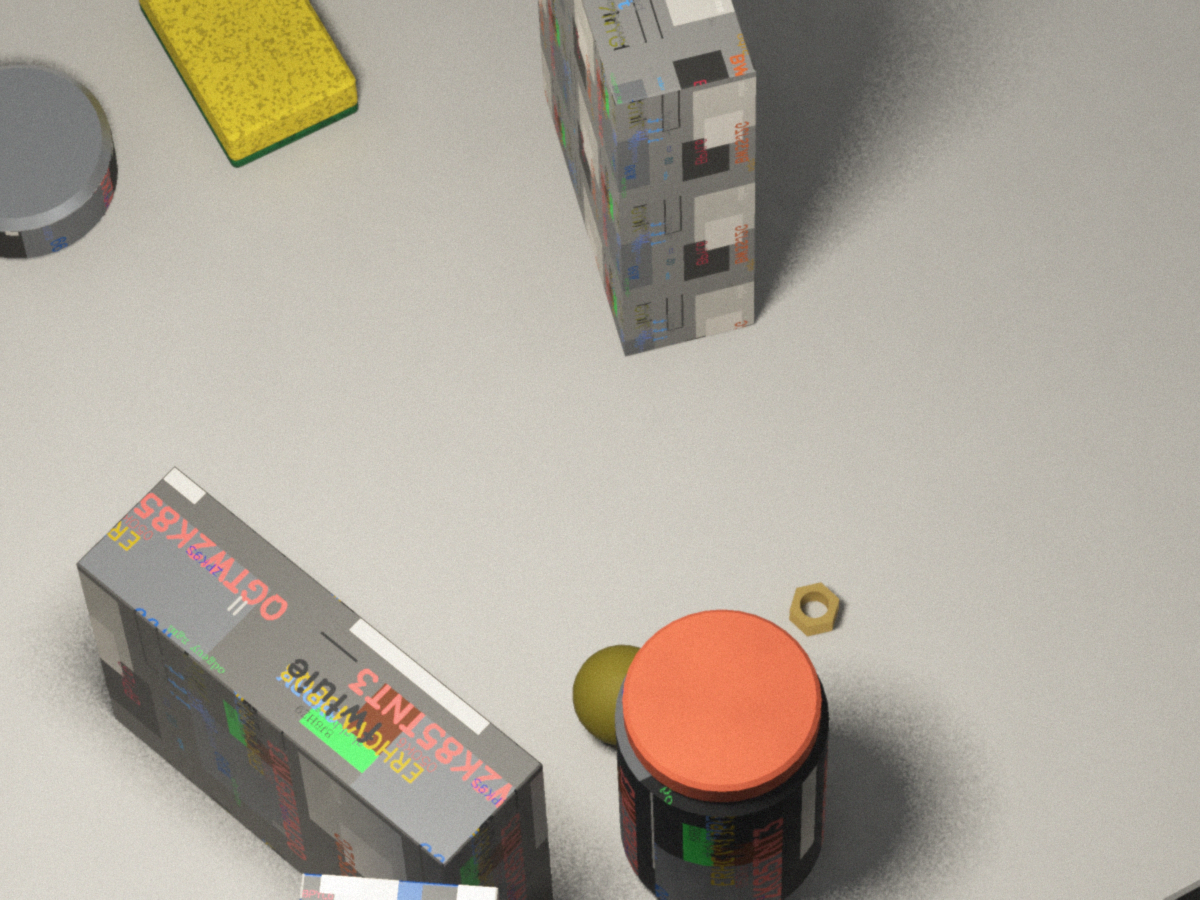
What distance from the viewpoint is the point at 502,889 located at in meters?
2.225

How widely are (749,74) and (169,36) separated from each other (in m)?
0.352

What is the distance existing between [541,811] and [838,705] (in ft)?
0.632

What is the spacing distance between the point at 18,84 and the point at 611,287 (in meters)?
0.284

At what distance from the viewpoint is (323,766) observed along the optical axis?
7.099ft

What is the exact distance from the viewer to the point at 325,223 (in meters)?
2.452

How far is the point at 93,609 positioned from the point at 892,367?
393 mm

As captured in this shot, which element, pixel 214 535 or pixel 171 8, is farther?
pixel 171 8

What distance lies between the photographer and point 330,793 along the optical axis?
2.185 metres

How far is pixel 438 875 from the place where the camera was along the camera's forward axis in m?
2.159

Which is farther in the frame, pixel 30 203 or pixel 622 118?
pixel 30 203

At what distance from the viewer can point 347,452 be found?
2.401 m

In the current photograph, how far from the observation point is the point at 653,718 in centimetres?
219.2

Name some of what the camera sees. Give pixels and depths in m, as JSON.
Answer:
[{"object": "jar", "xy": [722, 759], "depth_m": 2.183}]

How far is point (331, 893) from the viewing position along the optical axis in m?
2.086

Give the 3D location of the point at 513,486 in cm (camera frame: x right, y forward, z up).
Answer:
(-3.8, 239.2, -1.6)

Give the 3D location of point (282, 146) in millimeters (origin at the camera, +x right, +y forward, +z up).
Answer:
(-143, 2468, 137)
